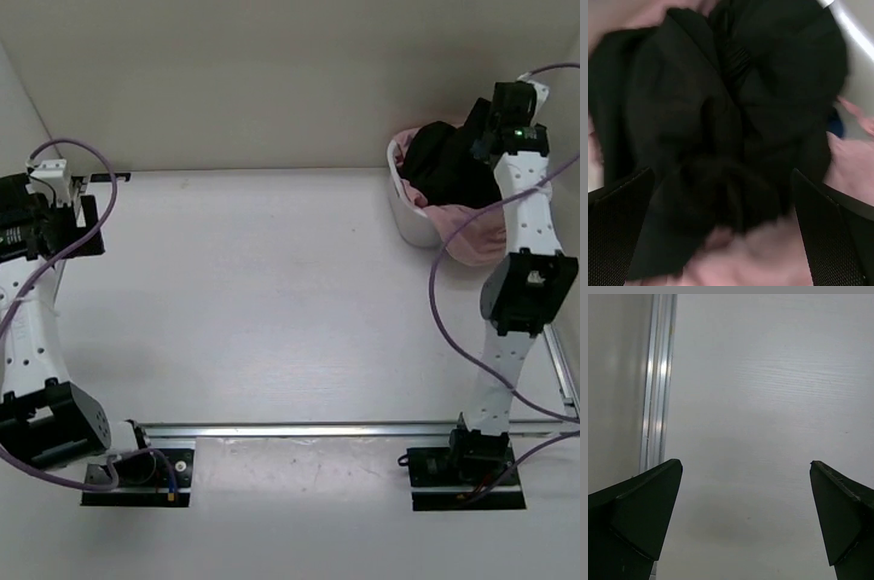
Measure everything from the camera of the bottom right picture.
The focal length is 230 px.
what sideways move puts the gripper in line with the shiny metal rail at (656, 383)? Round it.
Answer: That's 17 centimeters to the left.
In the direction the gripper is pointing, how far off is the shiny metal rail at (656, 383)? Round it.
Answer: 25 centimeters in the pointing direction.
